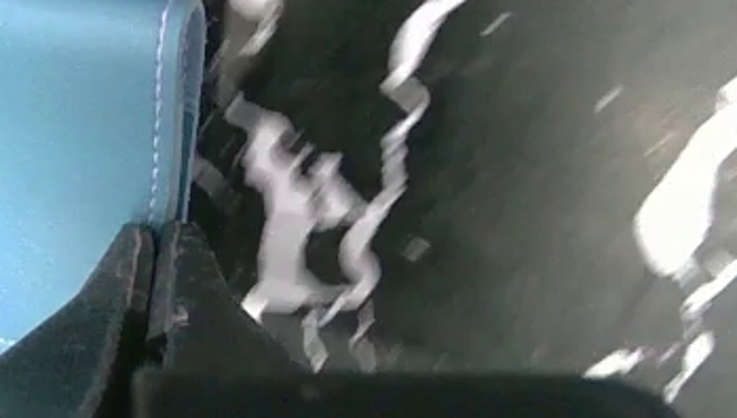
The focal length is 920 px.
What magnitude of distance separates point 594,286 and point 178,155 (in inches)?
2.63

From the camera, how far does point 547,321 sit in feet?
0.505

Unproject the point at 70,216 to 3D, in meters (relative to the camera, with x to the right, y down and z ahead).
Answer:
(-0.047, 0.001, 0.141)

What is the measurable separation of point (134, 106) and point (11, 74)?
0.019 meters

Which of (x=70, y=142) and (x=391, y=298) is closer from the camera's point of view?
(x=70, y=142)

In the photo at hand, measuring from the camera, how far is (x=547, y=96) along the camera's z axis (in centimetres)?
13.7

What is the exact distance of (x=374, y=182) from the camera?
0.483 ft

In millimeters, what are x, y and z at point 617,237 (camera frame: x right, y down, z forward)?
(36, 4, 145)

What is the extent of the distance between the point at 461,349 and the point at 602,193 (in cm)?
3.6

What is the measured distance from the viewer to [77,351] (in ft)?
0.285

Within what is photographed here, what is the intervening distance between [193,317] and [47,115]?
51 mm

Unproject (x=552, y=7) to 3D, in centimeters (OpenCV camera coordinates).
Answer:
(2.5, -2.8, 13.0)

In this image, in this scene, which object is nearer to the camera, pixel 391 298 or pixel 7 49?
pixel 7 49

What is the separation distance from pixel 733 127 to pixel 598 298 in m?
0.033

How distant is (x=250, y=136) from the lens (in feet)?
0.481

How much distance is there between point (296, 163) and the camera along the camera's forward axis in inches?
5.82

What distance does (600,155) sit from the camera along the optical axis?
139 mm

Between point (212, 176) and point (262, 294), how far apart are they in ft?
0.077

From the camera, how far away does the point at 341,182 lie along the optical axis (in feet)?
0.485

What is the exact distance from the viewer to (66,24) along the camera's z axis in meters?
0.124
